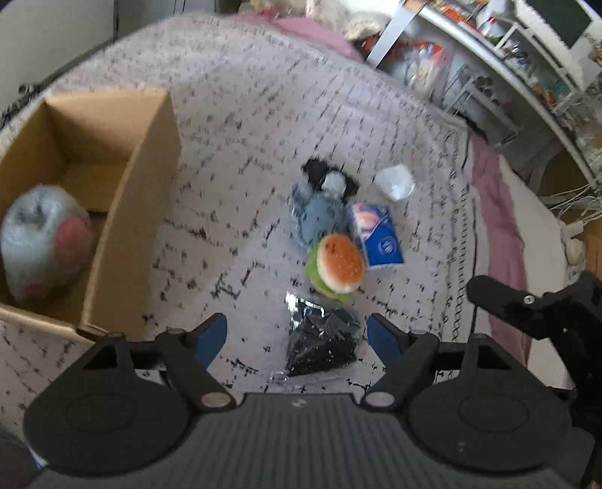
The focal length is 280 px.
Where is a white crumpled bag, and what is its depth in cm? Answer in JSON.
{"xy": [395, 182], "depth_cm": 31.7}
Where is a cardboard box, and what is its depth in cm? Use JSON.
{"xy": [150, 169], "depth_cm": 18.3}
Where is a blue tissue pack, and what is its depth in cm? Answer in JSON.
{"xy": [376, 236], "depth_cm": 27.0}
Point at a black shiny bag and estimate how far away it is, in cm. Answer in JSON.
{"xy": [323, 342], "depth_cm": 20.1}
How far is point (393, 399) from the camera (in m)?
0.06
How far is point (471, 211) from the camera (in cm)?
40.7
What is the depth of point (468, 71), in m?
0.72
